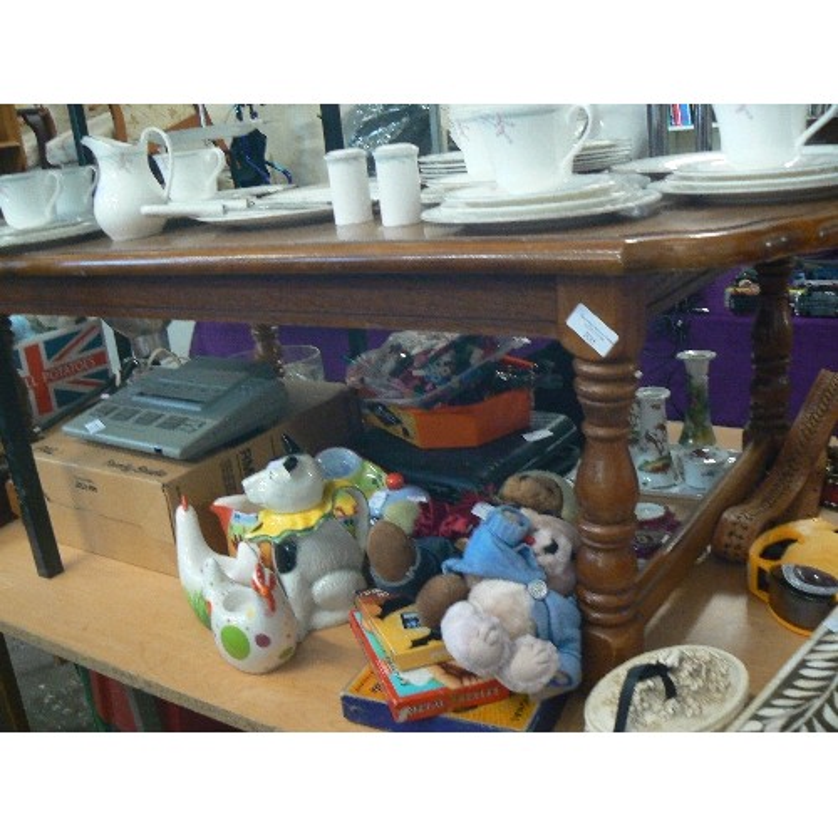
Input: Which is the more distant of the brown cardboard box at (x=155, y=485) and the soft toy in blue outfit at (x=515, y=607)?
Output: brown cardboard box
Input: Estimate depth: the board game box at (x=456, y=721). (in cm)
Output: 124.4
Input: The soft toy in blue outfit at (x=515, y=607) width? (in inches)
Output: 4.9
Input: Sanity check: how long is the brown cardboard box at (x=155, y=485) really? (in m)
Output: 0.399
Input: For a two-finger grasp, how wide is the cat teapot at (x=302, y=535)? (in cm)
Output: 18.6
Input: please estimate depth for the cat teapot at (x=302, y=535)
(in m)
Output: 1.442
